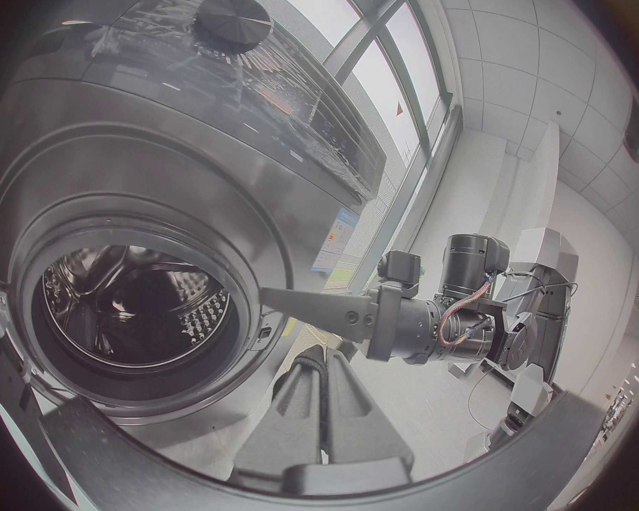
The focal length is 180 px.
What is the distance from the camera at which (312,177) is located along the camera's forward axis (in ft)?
0.630

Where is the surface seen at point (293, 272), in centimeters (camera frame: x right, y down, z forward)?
(-3.9, 2.5, 25.7)

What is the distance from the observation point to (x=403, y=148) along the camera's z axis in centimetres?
148.8

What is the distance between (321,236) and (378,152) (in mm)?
172

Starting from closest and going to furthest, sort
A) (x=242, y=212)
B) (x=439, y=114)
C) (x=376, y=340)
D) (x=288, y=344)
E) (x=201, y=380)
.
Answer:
(x=376, y=340) < (x=242, y=212) < (x=201, y=380) < (x=288, y=344) < (x=439, y=114)

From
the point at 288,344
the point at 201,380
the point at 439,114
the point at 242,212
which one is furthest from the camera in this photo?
the point at 439,114

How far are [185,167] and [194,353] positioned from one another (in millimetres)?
344

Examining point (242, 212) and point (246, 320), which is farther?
point (246, 320)

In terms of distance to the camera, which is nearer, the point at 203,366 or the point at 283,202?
the point at 283,202

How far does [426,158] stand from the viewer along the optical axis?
1.711 metres

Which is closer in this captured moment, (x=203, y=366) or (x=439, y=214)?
(x=203, y=366)

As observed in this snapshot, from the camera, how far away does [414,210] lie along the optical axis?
187.0 cm

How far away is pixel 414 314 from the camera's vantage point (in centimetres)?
11.8

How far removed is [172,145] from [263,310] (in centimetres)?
24.3

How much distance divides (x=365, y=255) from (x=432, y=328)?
194.4 cm

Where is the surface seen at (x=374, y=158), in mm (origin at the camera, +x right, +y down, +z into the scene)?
(87, -155, 255)

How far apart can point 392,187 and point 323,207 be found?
5.867 feet

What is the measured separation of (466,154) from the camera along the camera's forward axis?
1.657 metres

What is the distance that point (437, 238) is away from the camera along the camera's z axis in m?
1.934

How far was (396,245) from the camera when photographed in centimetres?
196.9

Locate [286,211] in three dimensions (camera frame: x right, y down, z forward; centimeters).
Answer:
(-3.7, -5.0, 19.4)

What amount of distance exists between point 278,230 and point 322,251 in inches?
3.81

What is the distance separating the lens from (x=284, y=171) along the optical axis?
16.6 centimetres
